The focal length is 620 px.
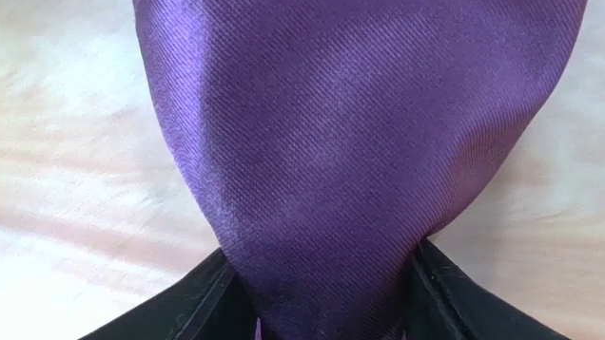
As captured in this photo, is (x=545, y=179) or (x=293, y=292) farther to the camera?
(x=545, y=179)

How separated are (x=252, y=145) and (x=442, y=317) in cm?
4.0

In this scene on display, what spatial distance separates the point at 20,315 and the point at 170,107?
11.8 cm

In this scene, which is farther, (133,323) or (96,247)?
(96,247)

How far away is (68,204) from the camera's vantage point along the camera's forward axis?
16.2 centimetres

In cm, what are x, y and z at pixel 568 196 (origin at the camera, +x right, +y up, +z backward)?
(6.1, -0.6, -13.8)

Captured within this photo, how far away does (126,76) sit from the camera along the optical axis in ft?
0.465

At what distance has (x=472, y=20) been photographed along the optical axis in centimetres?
9.2

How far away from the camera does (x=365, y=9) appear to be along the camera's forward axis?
3.53 inches

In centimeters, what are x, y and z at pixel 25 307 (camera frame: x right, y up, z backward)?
(-8.1, -4.1, -18.3)

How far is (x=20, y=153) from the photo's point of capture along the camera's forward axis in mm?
157

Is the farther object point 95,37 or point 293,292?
point 95,37

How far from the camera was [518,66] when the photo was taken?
0.325 ft

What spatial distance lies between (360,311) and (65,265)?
3.74 inches

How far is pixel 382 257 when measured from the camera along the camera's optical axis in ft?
0.365

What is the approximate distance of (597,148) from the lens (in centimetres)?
13.1

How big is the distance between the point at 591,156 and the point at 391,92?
63 millimetres

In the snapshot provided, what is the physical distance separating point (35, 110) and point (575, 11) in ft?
0.397

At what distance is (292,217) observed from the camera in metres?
0.106

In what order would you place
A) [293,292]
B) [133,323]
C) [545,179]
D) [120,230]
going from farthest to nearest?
[120,230] > [545,179] > [293,292] > [133,323]

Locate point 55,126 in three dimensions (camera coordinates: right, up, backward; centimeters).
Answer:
(-6.0, 1.0, -15.2)

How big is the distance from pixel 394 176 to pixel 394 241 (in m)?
0.014

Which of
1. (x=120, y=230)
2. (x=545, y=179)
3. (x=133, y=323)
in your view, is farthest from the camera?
(x=120, y=230)
